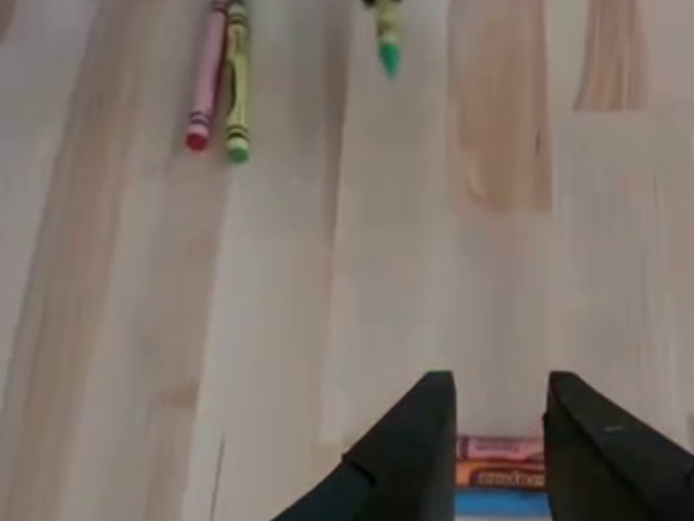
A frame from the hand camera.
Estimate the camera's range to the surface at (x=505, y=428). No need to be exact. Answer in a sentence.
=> The surface at (x=505, y=428) appears at a camera distance of 0.23 m.
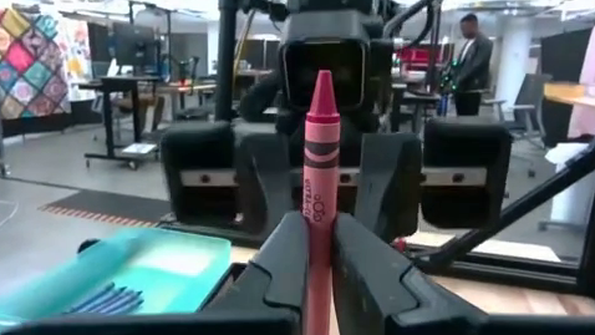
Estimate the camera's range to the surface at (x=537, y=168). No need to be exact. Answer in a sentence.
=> The surface at (x=537, y=168) appears at a camera distance of 4.12 m.
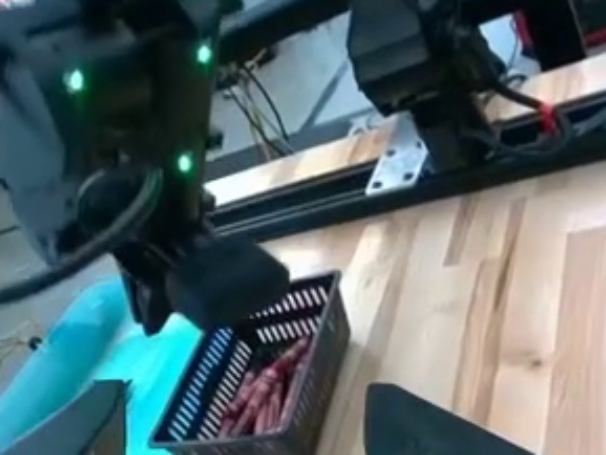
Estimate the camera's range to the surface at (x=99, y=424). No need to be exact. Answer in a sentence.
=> The surface at (x=99, y=424) appears at a camera distance of 0.08 m.
